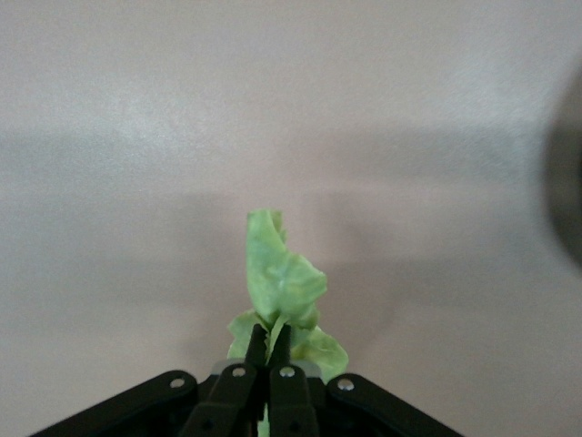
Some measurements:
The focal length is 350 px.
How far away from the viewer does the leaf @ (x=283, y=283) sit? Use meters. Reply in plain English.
Measured from the camera, the leaf @ (x=283, y=283) is 0.15 meters away.
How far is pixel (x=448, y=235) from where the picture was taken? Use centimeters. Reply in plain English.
The distance from the camera to pixel (x=448, y=235) is 23 centimeters.
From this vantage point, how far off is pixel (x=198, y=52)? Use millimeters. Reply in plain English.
Pixel (x=198, y=52) lies at roughly 212 millimeters from the camera.
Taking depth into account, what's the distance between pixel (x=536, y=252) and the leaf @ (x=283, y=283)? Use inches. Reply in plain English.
The real-world distance between pixel (x=536, y=252) and the leaf @ (x=283, y=283) is approximately 7 inches.
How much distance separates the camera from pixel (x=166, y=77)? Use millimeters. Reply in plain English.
Pixel (x=166, y=77) lies at roughly 215 millimeters from the camera.
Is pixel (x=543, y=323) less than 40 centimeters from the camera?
Yes
